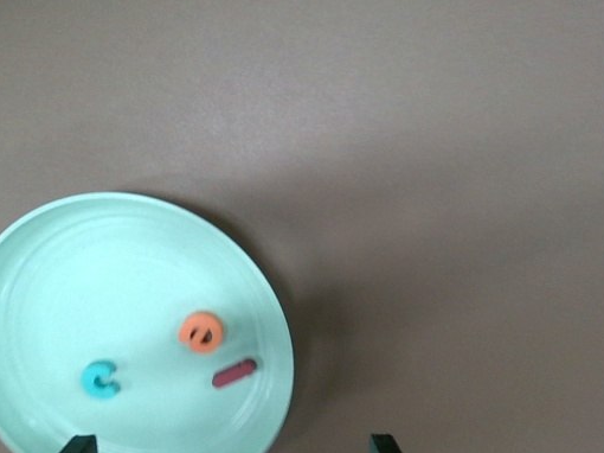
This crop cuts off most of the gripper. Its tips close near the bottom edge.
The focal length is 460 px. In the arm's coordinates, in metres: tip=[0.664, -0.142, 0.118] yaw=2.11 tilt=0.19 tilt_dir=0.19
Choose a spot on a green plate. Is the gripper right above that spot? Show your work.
Green plate: at (59, 289)
Spot straight below the gripper: (259, 325)
Gap right in the picture ≈ -0.122 m
Gap up in the picture ≈ 0.020 m
Picture right, in the arm's axes = (cos(yaw), sin(yaw)) = (cos(2.11), sin(2.11)) = (-0.513, 0.858)
Picture up, in the arm's axes = (-sin(yaw), cos(yaw)) = (-0.858, -0.513)
Move = gap right · picture right + gap up · picture up = -0.122 · (-0.513, 0.858) + 0.020 · (-0.858, -0.513) = (0.045, -0.115) m
Goal = tip + move = (0.664, -0.142) + (0.045, -0.115) = (0.709, -0.257) m
Distance to move = √(0.045² + (-0.115)²) = 0.123 m
Lined up (within 0.02 m)? 0.123 ≥ 0.02, so no
